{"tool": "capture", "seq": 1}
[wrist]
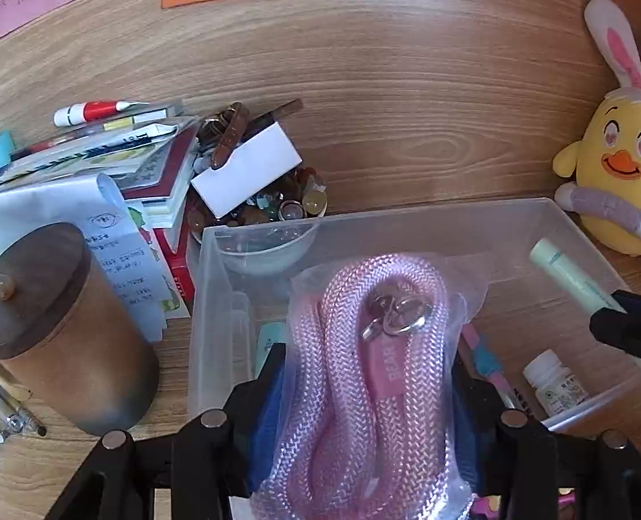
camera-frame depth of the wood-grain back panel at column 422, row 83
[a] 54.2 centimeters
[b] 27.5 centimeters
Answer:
[b] 27.5 centimeters
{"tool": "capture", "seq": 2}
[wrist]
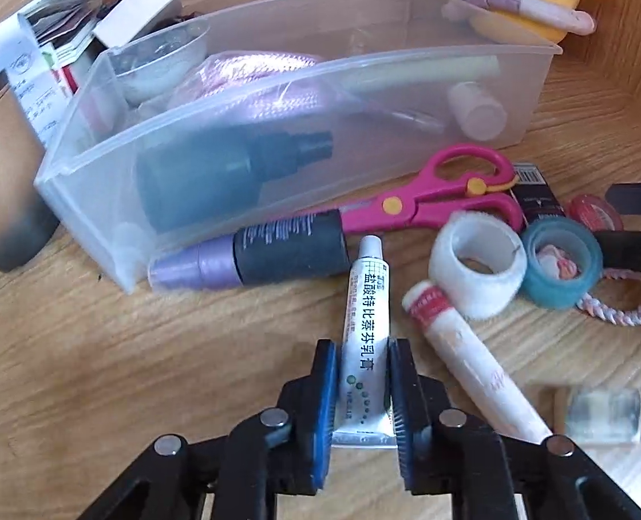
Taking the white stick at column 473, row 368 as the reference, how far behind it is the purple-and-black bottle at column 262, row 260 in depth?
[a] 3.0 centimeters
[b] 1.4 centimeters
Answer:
[a] 3.0 centimeters
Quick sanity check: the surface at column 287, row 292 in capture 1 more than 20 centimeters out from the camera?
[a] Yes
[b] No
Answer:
[a] Yes
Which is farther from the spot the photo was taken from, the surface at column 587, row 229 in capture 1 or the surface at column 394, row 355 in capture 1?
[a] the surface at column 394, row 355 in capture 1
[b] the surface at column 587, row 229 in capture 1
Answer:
[b] the surface at column 587, row 229 in capture 1
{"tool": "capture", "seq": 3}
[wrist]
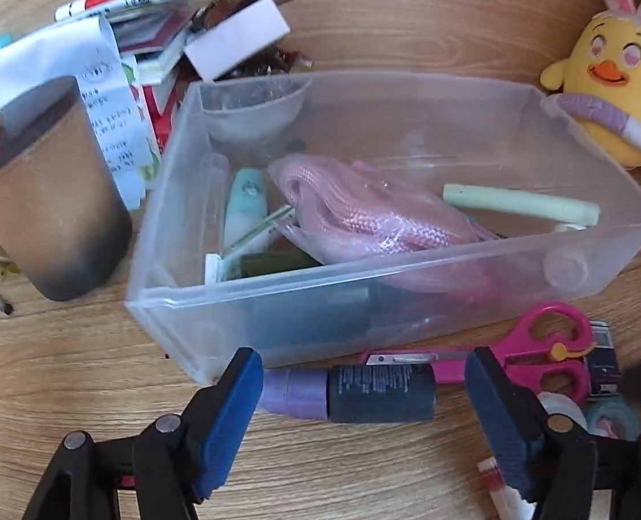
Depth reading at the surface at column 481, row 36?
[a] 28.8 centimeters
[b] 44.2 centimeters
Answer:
[a] 28.8 centimeters
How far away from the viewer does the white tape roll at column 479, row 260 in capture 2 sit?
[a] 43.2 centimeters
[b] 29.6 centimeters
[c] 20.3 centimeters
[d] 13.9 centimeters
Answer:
[d] 13.9 centimeters
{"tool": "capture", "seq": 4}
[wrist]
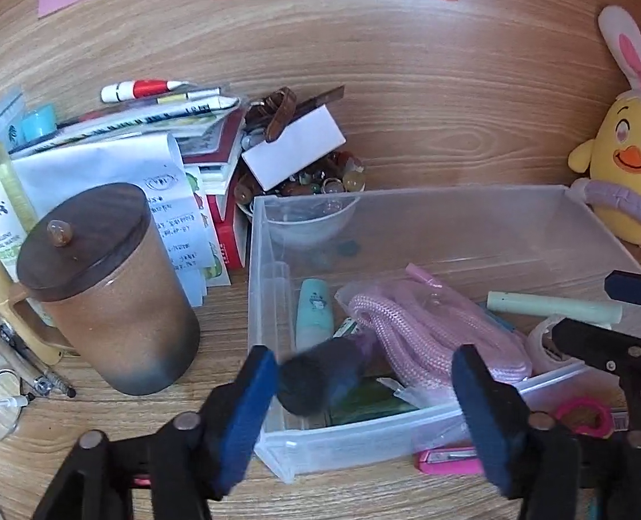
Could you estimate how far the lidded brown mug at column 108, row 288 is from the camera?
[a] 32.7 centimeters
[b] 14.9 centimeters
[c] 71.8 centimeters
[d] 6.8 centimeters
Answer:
[b] 14.9 centimeters
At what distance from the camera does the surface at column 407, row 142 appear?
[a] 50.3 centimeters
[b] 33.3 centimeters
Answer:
[b] 33.3 centimeters
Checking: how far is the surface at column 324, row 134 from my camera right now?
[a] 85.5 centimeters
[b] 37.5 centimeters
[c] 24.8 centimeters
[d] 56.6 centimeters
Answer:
[c] 24.8 centimeters
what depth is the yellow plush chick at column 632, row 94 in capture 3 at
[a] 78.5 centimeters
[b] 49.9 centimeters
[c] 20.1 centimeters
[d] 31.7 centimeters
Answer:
[c] 20.1 centimeters
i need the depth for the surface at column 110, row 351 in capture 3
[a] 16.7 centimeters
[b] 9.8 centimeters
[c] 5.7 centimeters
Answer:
[a] 16.7 centimeters
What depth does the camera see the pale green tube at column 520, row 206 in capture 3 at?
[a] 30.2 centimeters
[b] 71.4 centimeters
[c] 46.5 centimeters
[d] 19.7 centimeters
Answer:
[d] 19.7 centimeters
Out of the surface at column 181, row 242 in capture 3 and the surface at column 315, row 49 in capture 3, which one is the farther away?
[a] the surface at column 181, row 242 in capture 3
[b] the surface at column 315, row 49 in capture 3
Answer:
[b] the surface at column 315, row 49 in capture 3
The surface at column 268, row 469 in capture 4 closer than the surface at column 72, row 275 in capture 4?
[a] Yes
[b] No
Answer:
[b] No
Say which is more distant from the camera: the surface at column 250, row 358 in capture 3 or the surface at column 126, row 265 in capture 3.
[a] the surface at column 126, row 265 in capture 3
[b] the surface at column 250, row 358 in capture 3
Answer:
[a] the surface at column 126, row 265 in capture 3
